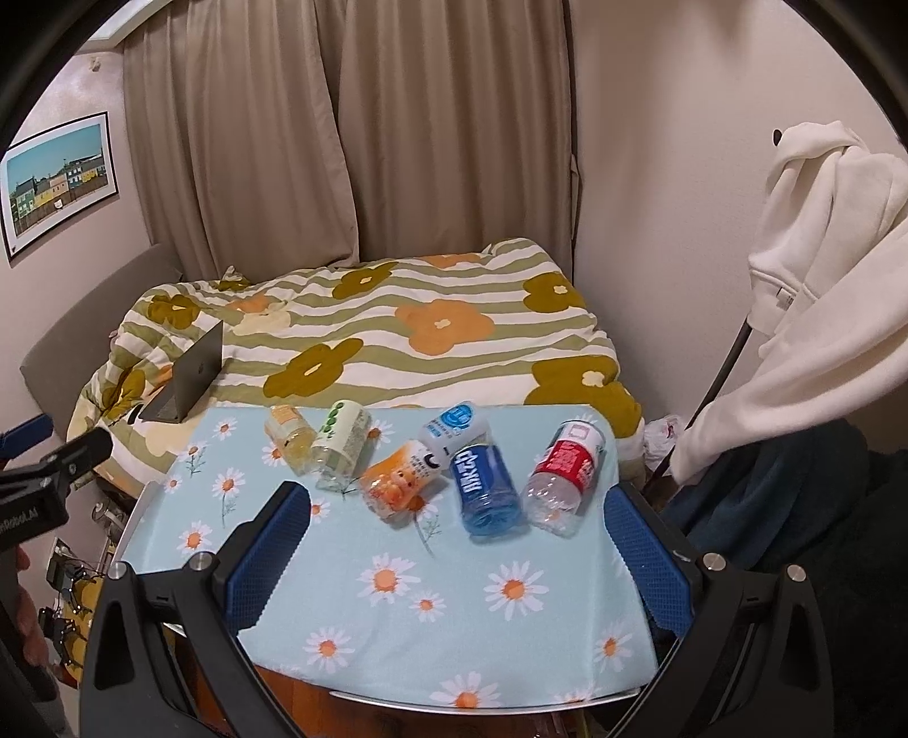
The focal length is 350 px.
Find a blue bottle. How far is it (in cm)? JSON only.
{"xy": [490, 503], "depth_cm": 33.0}
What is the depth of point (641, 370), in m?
0.97
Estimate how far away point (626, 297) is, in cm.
102.4
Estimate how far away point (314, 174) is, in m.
1.24
